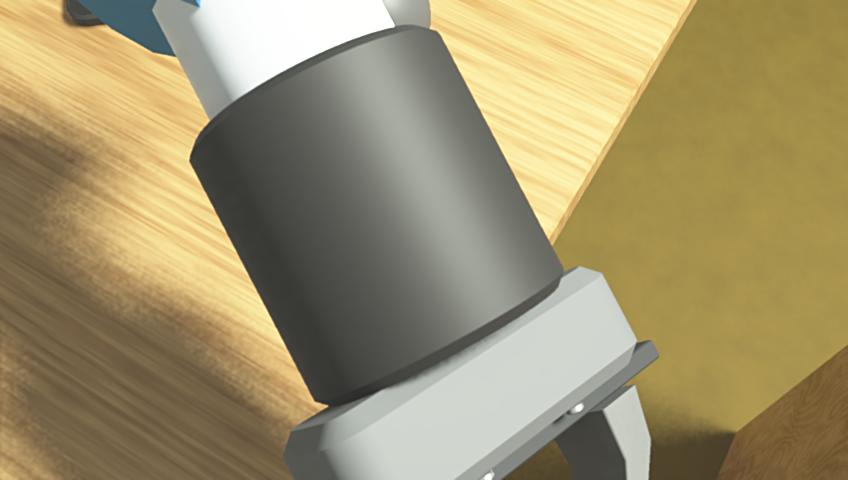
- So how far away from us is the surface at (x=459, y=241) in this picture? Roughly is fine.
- It's roughly 20cm from the lens.
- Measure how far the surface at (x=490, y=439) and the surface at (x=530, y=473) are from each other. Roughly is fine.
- Estimated: 88cm.
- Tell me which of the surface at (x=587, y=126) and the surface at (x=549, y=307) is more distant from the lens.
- The surface at (x=587, y=126) is further away.
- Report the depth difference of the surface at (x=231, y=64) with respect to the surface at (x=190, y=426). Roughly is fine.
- I'd say -14cm.
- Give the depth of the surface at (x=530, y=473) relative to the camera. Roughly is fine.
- Looks like 105cm.
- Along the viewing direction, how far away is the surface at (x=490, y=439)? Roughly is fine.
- The surface at (x=490, y=439) sits about 21cm away.
